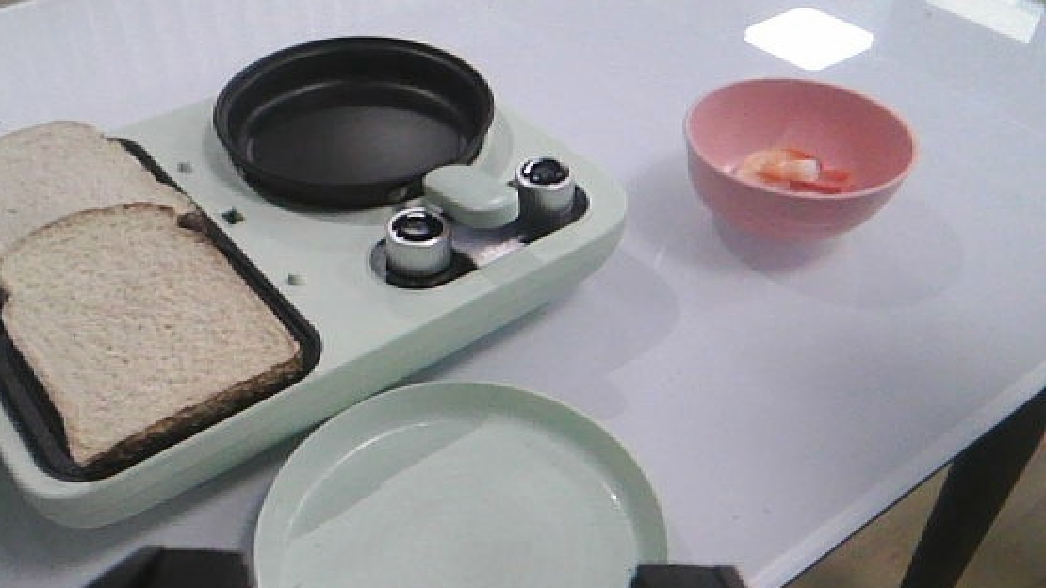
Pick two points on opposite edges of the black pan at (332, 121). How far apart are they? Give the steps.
Physical size ~ 16.0 cm
Edges: (215, 123), (489, 123)
Size in pixels = 489 - 215 = 274 px
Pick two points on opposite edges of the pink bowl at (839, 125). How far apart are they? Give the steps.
Physical size ~ 13.0 cm
Edges: (688, 159), (915, 159)
Size in pixels = 915 - 688 = 227 px
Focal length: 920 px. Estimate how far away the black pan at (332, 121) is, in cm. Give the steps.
Distance from the camera = focal length * physical size / size in pixels = 920 * 16.0 / 274 = 53.7 cm
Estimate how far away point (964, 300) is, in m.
0.541
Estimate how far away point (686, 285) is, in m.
0.556
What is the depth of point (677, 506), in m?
0.447
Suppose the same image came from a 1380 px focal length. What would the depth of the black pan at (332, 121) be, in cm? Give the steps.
Distance from the camera = focal length * physical size / size in pixels = 1380 * 16.0 / 274 = 80.6 cm
